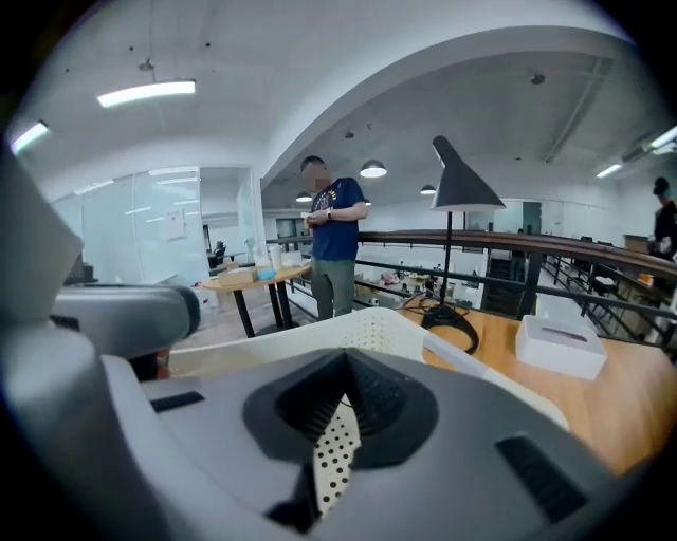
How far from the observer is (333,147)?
3.321 meters

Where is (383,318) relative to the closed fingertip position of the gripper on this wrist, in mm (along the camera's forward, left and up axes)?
(106, -59, -15)

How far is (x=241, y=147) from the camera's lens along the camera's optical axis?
2.065 meters

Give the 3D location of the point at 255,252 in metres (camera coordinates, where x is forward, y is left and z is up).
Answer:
(1.434, 0.888, 0.174)

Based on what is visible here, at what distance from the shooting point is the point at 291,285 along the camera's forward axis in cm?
251.5

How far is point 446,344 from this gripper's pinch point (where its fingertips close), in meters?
0.112

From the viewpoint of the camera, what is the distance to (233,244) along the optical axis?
13.667 feet

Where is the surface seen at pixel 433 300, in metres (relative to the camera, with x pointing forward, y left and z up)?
(0.492, -0.292, -0.104)

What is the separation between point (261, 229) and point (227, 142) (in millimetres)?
1695

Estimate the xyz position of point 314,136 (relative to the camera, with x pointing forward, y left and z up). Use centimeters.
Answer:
(143.5, 34.5, 146.3)

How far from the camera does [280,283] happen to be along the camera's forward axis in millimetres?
1226

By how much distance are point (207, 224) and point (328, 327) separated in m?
5.410

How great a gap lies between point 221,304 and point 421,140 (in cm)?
532.1

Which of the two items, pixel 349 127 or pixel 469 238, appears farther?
pixel 349 127

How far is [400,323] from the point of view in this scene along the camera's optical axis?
18.8 centimetres

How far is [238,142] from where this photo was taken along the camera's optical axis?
2.004 metres

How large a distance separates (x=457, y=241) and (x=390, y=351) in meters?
0.740

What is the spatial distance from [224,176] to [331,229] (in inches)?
119.64

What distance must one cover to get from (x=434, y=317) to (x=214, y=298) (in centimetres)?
297.6

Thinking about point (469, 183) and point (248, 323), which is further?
point (248, 323)

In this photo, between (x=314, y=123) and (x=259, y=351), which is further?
(x=314, y=123)

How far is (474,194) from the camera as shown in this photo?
0.692ft

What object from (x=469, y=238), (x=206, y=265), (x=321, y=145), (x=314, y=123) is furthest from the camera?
(x=321, y=145)

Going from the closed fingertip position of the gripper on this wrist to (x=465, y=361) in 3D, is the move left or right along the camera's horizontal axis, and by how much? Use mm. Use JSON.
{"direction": "right", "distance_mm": 114}

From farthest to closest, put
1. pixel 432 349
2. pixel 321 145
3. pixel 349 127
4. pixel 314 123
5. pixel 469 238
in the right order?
pixel 321 145 > pixel 349 127 > pixel 314 123 > pixel 469 238 > pixel 432 349

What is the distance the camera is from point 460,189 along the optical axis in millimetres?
228

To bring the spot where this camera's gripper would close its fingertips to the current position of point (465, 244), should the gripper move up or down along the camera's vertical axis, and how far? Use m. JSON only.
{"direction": "up", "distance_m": 0.177}
